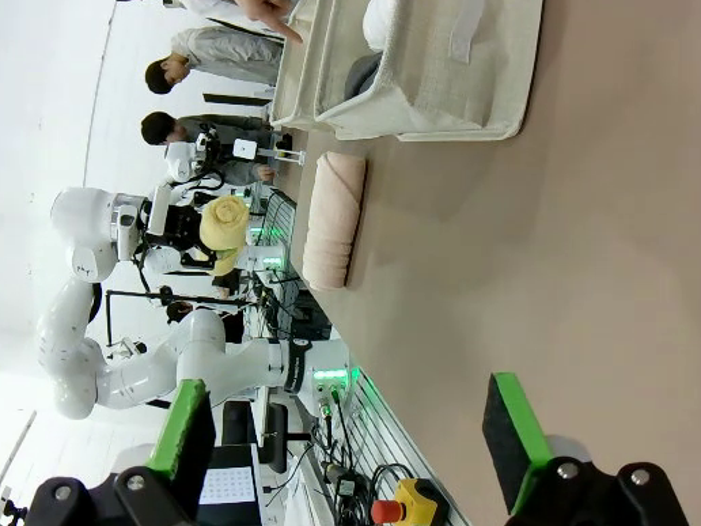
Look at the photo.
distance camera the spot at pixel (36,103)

4040 millimeters

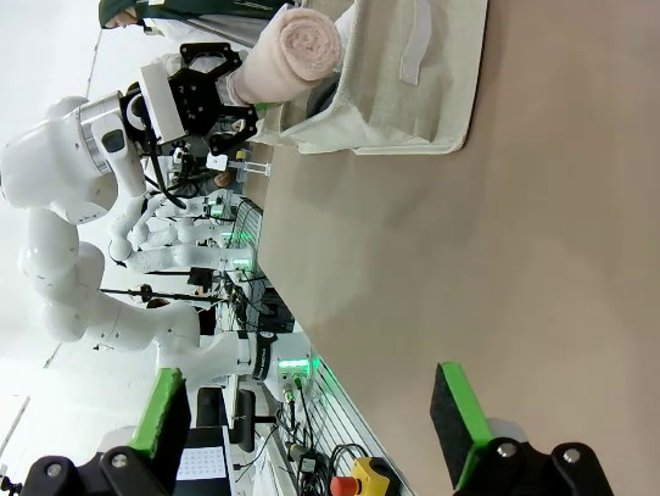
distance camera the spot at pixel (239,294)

2425 millimeters

